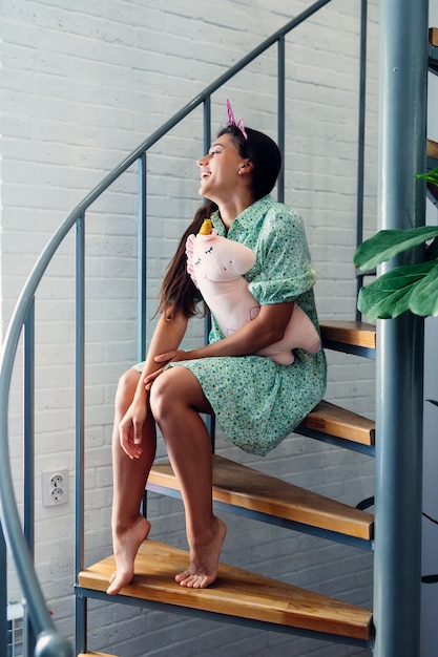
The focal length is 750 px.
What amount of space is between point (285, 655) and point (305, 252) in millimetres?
1925

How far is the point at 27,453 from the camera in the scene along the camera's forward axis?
6.19ft

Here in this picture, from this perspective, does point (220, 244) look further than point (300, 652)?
No

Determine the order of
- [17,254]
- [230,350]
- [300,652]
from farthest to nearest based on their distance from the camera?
1. [300,652]
2. [17,254]
3. [230,350]

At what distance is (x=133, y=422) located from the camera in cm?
191

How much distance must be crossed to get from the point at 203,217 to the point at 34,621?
4.58ft

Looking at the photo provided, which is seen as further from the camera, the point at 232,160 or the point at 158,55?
the point at 158,55

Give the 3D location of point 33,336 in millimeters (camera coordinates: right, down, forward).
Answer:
(-480, 20, 1947)

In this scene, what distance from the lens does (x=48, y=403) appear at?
8.35ft

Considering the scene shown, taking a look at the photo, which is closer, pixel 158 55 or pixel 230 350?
pixel 230 350

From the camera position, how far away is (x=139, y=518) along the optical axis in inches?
78.9

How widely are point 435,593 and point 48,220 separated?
7.57ft

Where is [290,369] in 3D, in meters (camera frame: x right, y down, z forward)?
(0.19, 0.11, 2.05)

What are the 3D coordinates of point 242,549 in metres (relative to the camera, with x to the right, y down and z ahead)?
(0.09, 0.89, 3.04)

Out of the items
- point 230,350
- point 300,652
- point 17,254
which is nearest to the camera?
point 230,350

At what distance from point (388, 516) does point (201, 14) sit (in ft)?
6.38

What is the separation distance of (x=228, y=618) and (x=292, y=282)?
34.4 inches

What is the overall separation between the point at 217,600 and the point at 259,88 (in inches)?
77.1

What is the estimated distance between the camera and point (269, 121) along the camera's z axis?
3.01 m

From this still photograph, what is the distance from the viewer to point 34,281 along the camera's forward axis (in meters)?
1.88

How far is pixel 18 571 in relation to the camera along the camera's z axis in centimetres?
119

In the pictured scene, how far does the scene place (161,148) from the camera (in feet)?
9.04

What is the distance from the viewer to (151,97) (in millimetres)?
2709
